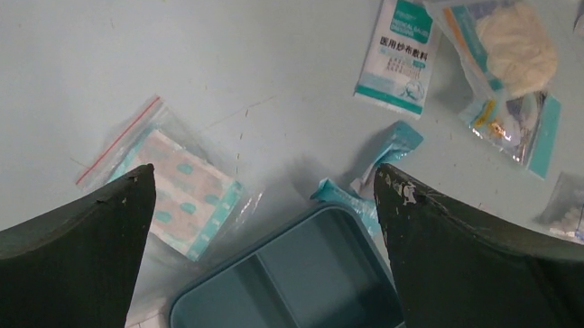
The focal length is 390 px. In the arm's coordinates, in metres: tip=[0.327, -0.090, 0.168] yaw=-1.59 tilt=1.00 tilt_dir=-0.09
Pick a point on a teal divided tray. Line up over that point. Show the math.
Teal divided tray: at (305, 287)
Spot straight below the gripper: (243, 173)
Error right in the picture ≈ 0.048 m
Error up in the picture ≈ -0.090 m
Picture right, in the arm's axes = (cos(yaw), sin(yaw)) = (cos(-1.59), sin(-1.59)) = (-0.019, -1.000)
Picture up, in the arm's axes = (-sin(yaw), cos(yaw)) = (1.000, -0.019)
Move = error right * picture right + error up * picture up = 0.048 * (-0.019, -1.000) + (-0.090) * (1.000, -0.019) = (-0.091, -0.046) m
New position = tip + move = (0.327, -0.090) + (-0.091, -0.046) = (0.236, -0.136) m
Distance to move = sqrt((-0.091)^2 + (-0.046)^2) = 0.102 m
Lined up before moving (within 0.02 m)? 0.102 >= 0.02, so no
